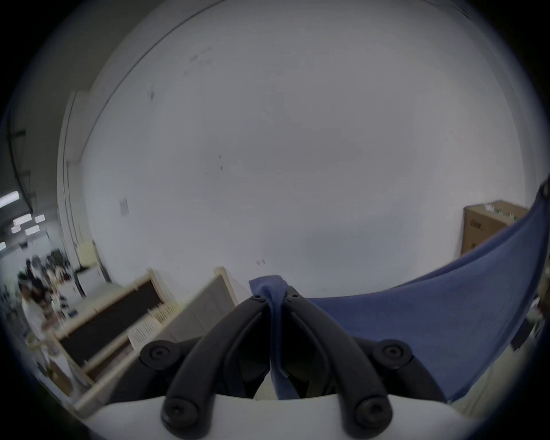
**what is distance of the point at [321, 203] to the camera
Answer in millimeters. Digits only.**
742

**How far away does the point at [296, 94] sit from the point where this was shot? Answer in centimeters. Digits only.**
63.0

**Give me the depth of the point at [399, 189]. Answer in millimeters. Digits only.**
623

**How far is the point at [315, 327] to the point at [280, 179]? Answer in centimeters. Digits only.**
74.1

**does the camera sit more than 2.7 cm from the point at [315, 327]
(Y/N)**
Y

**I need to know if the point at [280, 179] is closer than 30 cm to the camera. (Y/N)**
N

